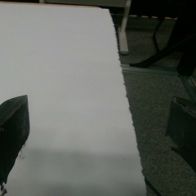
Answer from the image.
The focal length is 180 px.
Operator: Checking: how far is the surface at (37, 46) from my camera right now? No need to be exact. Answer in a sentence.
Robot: From the viewpoint of this photo, the surface at (37, 46) is 0.24 m away.
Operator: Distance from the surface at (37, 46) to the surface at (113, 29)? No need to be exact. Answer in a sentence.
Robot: The surface at (113, 29) and the surface at (37, 46) are 0.13 m apart.
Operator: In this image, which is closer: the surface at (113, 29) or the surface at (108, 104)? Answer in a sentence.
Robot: Of the two, the surface at (113, 29) and the surface at (108, 104), the one nearest the camera is the surface at (108, 104).
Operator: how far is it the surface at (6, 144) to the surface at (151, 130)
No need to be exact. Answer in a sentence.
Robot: The vector from the surface at (6, 144) to the surface at (151, 130) has a length of 1.03 m.
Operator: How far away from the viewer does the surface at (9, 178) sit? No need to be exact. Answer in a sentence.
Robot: From where the picture was taken, the surface at (9, 178) is about 0.11 m away.
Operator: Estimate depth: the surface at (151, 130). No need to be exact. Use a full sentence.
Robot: The distance from the camera to the surface at (151, 130) comes out to 1.02 m.
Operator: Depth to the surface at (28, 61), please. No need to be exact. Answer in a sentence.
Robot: Relative to the camera, the surface at (28, 61) sits at a depth of 0.21 m.
